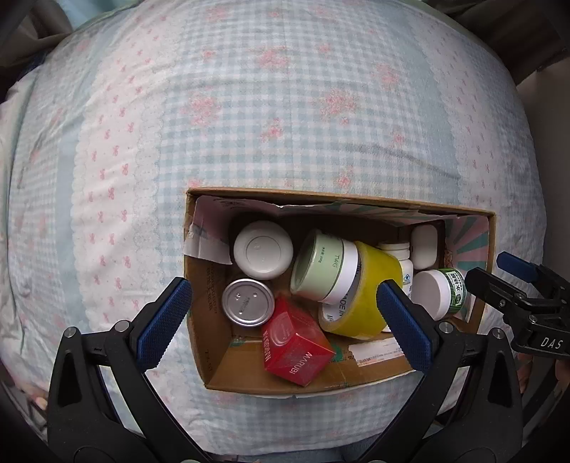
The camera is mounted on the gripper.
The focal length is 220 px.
Comparing how far the red carton located at (295, 342) and the white jar located at (263, 253) are from the camera, the farther is the white jar.
From the image, the width of the white jar located at (263, 253) is estimated at 2.1 inches.
The distance between the lens and the green tape roll located at (320, 265) is 7.0 inches.
Of the silver-lidded tin located at (247, 301) and the cardboard box located at (210, 352), the one in front from the camera's view is the cardboard box.
